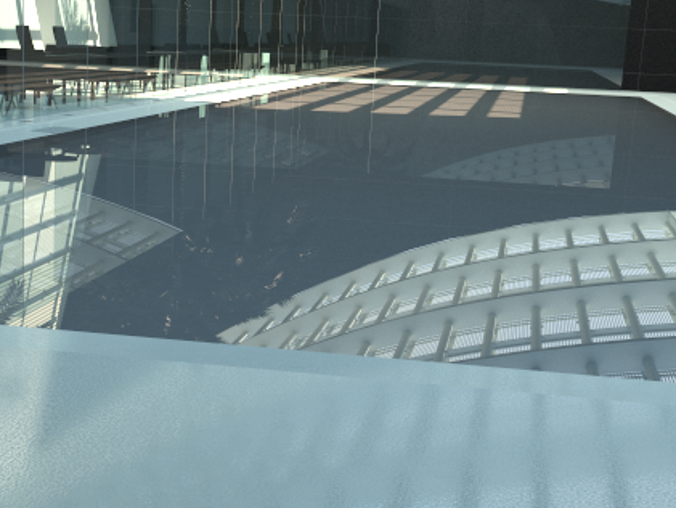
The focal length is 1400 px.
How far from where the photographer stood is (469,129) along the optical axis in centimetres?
2208

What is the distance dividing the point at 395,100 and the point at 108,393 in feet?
85.0

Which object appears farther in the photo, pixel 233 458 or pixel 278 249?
pixel 278 249

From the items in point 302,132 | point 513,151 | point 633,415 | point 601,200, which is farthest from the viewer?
point 302,132

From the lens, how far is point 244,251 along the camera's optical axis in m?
8.87

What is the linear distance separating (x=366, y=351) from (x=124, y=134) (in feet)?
39.7

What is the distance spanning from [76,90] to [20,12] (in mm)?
2671

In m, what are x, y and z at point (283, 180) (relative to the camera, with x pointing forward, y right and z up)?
(13.21, -0.52, 0.67)

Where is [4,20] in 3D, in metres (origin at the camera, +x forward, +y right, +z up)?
(18.15, -4.29, 2.98)

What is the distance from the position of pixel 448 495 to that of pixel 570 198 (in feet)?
29.7

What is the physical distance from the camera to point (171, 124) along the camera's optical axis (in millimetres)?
19998

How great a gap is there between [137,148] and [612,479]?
12023 mm

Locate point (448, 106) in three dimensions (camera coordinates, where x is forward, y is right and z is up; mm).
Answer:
(28897, 2195, 2904)

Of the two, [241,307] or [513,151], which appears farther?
[513,151]

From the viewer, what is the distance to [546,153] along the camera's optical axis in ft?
59.2

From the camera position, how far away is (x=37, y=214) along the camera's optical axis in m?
10.1

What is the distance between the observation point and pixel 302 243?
30.6 ft

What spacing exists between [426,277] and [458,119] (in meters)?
16.5

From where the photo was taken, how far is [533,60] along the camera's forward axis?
4159 centimetres

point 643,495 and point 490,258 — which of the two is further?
point 490,258

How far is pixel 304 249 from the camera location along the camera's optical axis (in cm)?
907

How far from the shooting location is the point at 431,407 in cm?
515

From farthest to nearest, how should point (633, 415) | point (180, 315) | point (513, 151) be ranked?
1. point (513, 151)
2. point (180, 315)
3. point (633, 415)
